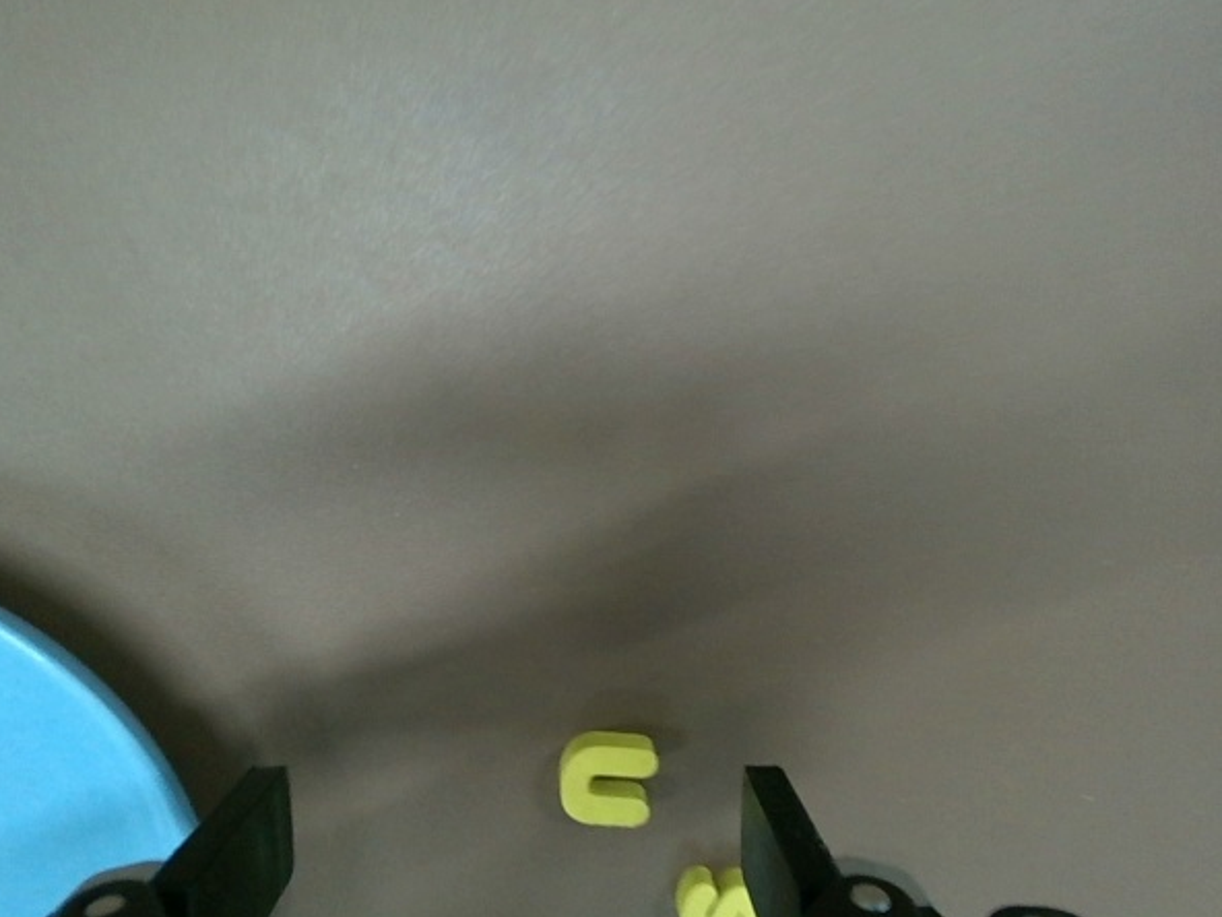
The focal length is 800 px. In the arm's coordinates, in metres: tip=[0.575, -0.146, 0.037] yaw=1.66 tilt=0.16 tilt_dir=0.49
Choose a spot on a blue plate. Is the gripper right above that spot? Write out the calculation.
Blue plate: at (36, 785)
Where the gripper would land: (516, 685)
Offset right in the image ≈ -0.119 m
Offset up in the image ≈ -0.016 m
Image right, in the arm's axes = (cos(yaw), sin(yaw)) = (cos(1.66), sin(1.66)) = (-0.089, 0.996)
Image up, in the arm's axes = (-sin(yaw), cos(yaw)) = (-0.996, -0.089)
Move = offset right * image right + offset up * image up = -0.119 * (-0.089, 0.996) + (-0.016) * (-0.996, -0.089) = (0.027, -0.117) m
Goal = tip + move = (0.575, -0.146) + (0.027, -0.117) = (0.602, -0.263) m
Distance to move = sqrt(0.027^2 + (-0.117)^2) = 0.120 m
Lined up (within 0.02 m)? 0.120 >= 0.02, so no
